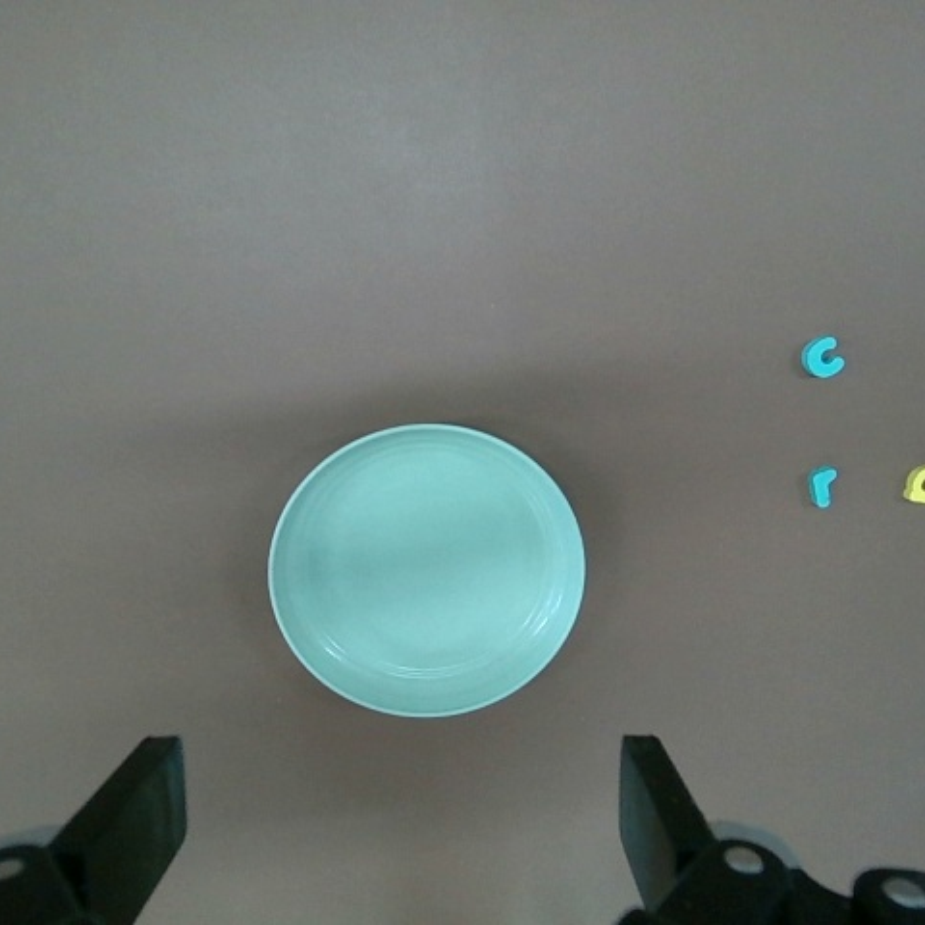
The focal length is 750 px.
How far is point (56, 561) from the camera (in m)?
0.471
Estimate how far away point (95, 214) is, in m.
0.421
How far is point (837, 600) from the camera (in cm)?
51.7
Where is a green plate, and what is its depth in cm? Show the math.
Location: (430, 567)
Edge pixels: (268, 570), (584, 570)
Size in pixels = 584 - 268 = 316 px
Physical size ~ 19.6 cm
Depth = focal length * physical size / size in pixels = 750 * 19.6 / 316 = 46.5 cm
